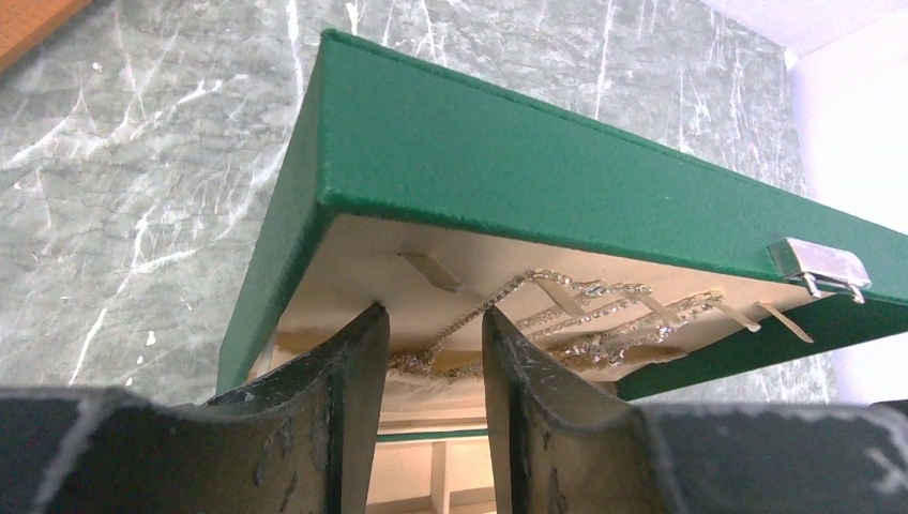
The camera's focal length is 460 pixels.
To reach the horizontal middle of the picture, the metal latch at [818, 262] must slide left.
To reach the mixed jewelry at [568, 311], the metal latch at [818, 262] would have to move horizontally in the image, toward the left.
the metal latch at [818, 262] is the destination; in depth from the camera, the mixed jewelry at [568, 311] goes closer
